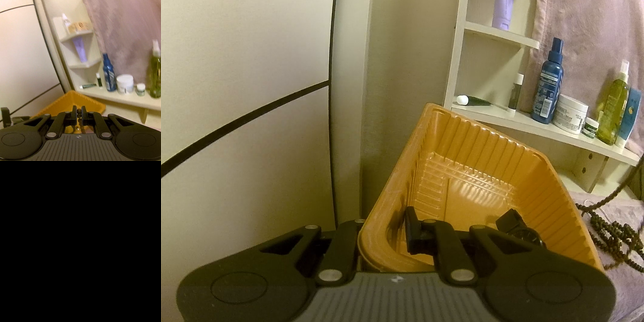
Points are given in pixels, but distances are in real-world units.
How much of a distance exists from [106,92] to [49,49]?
45.2cm

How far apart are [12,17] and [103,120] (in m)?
0.685

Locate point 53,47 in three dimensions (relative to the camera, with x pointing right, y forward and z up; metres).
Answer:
(-0.166, 0.533, 0.206)

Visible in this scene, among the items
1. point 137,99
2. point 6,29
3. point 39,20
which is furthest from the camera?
point 39,20

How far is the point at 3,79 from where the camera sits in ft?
1.271

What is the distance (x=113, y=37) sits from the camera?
11.71 inches

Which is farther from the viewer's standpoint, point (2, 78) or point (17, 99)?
point (17, 99)

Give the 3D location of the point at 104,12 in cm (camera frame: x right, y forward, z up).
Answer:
(9.0, 26.4, 25.0)

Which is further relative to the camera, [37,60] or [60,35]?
[37,60]

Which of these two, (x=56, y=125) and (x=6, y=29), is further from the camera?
(x=6, y=29)

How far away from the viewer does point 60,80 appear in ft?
2.115

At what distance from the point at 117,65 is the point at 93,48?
0.440 ft

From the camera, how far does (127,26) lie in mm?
241

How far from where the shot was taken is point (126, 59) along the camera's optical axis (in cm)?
29.8

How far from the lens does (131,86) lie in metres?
0.287

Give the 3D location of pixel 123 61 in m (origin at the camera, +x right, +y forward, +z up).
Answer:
(0.158, 0.310, 0.069)

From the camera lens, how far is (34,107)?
52.2 cm

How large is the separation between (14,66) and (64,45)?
313 mm

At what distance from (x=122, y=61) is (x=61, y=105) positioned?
1.100 ft

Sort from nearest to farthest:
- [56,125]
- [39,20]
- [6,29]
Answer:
[56,125] → [6,29] → [39,20]

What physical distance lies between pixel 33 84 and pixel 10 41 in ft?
1.006

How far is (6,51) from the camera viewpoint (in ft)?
1.259

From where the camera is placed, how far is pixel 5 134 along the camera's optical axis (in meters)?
0.040
